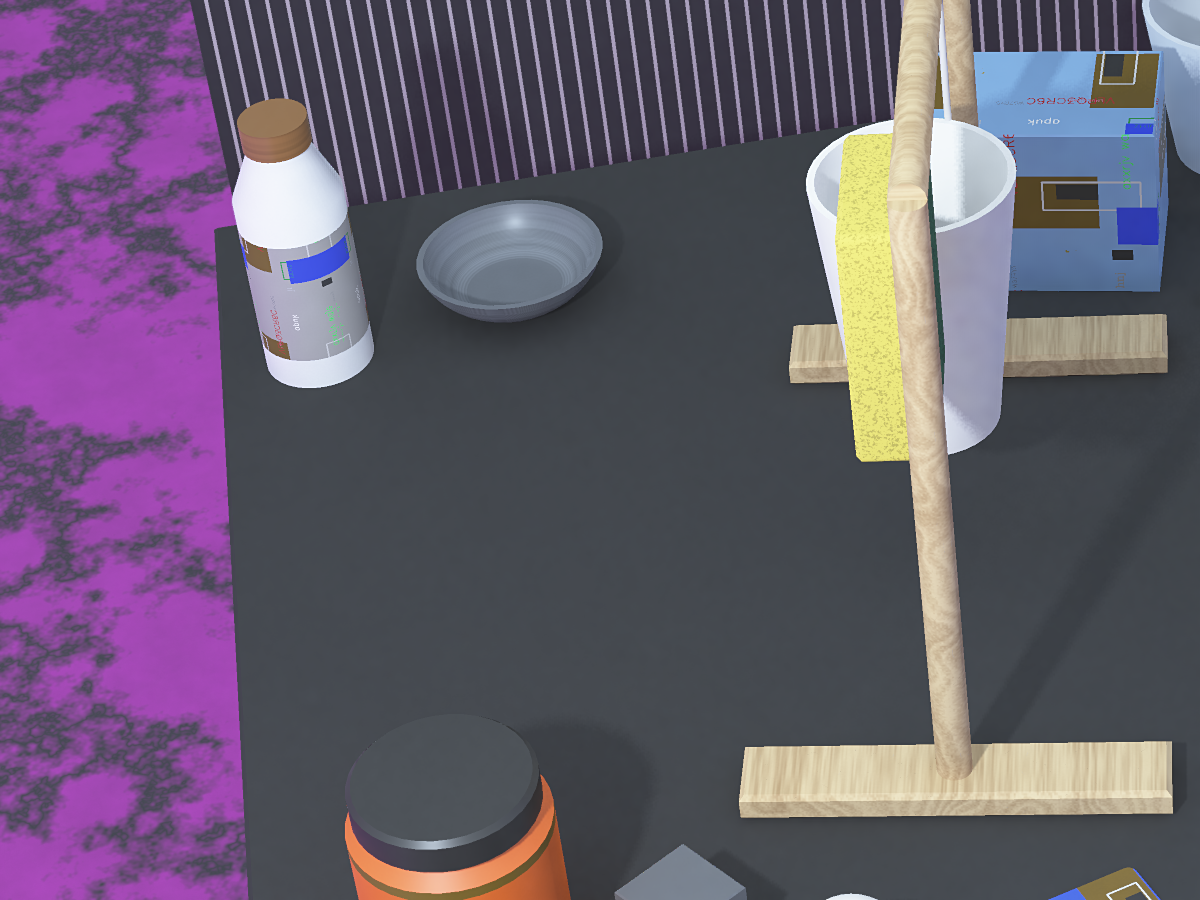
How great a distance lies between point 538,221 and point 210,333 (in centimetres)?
152.2

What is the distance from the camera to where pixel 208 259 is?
3.305 m

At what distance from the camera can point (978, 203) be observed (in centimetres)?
147.8

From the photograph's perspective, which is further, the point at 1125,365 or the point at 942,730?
the point at 1125,365

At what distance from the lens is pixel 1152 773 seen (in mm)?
1400

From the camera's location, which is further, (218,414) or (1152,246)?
(218,414)

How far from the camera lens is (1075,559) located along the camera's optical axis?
1.519m

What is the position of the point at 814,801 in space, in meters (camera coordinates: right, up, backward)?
(0.080, -0.131, -1.413)

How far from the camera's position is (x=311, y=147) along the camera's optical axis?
162.1cm

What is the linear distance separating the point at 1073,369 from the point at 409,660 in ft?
1.029

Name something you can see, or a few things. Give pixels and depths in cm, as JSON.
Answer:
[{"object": "jar", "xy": [453, 815], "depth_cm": 130.5}, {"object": "bowl", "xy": [510, 259], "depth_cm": 172.3}]

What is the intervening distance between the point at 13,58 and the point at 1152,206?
7.072ft

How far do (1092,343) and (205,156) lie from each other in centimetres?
192.4

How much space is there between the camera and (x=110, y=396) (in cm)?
316.3

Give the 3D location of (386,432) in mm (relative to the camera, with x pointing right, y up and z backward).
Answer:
(-92, 8, -1639)

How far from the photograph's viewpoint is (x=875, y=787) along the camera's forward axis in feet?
4.632

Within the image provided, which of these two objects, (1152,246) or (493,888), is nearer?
(493,888)

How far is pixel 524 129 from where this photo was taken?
2071 millimetres
